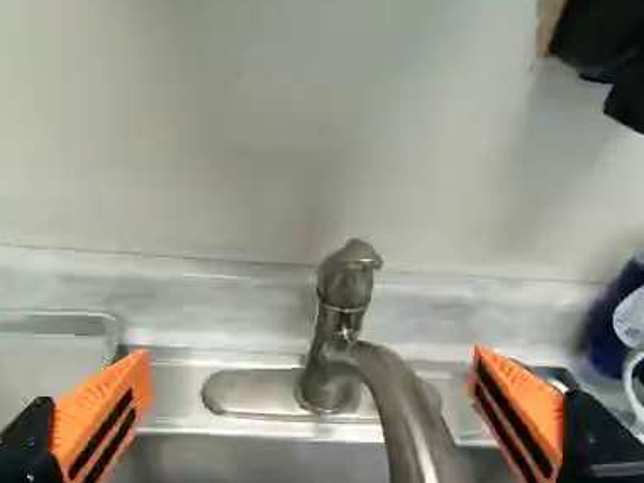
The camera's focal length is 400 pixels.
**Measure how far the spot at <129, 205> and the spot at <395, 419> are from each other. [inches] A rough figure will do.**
They're about 13 in apart.

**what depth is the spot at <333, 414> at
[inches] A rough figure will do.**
16 in, roughly.

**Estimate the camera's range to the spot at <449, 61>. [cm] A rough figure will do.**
Approximately 34 cm.

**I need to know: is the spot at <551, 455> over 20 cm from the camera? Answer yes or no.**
No

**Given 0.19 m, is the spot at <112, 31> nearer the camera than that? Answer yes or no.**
No

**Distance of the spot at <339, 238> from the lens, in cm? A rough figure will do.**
Approximately 44 cm.

